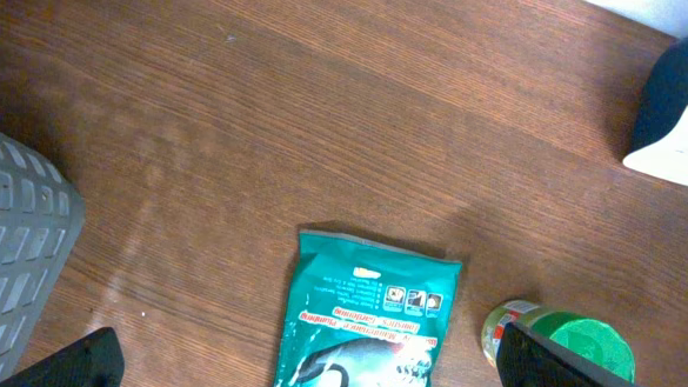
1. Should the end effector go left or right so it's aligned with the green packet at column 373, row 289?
right
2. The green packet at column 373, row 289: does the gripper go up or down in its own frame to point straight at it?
down
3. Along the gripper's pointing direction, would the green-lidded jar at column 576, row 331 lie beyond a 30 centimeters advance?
nope
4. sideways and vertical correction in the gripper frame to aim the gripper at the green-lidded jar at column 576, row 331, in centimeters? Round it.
right by 18 centimeters, down by 11 centimeters
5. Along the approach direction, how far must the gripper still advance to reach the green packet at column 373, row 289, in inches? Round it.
7 inches
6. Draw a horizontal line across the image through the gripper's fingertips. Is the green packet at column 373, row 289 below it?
nope
